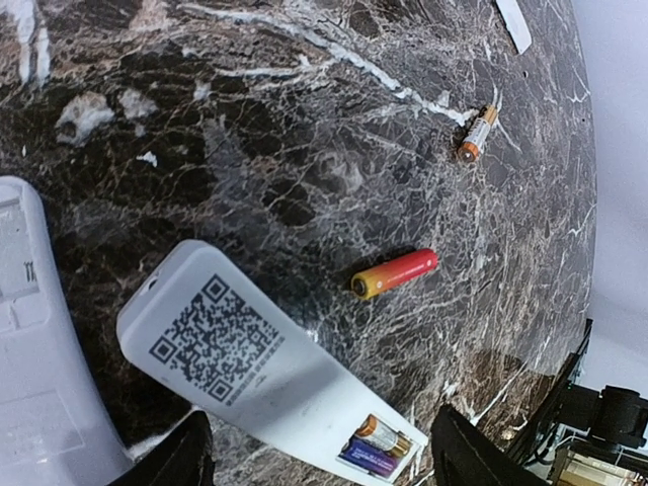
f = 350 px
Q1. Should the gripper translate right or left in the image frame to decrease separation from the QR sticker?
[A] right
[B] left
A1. [B]

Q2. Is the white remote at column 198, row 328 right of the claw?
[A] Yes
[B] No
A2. [B]

